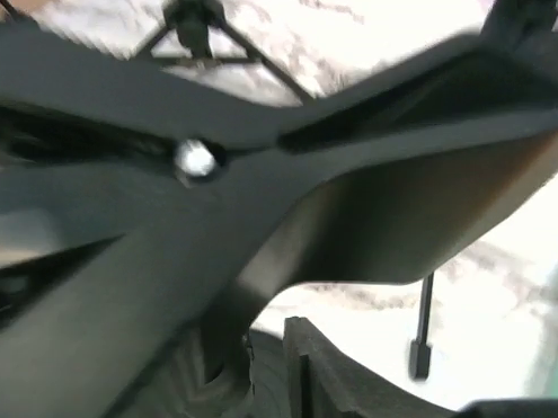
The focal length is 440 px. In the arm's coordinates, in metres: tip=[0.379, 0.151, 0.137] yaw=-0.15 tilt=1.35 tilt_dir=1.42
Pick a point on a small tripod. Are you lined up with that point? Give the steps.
Small tripod: at (191, 17)
Going straight down, the gripper lands at: (240, 400)
Error right in the picture ≈ -0.032 m
Error up in the picture ≈ 0.246 m
Picture right, in the arm's axes = (cos(yaw), sin(yaw)) = (cos(-0.15), sin(-0.15)) = (0.989, -0.149)
Picture up, in the arm's axes = (-sin(yaw), cos(yaw)) = (0.149, 0.989)
Move = error right * picture right + error up * picture up = -0.032 * (0.989, -0.149) + 0.246 * (0.149, 0.989) = (0.005, 0.248) m
New position = tip + move = (0.379, 0.151) + (0.005, 0.248) = (0.384, 0.399) m
Distance to move = sqrt(0.005^2 + 0.248^2) = 0.248 m
Lined up (within 0.02 m)? 0.248 >= 0.02, so no
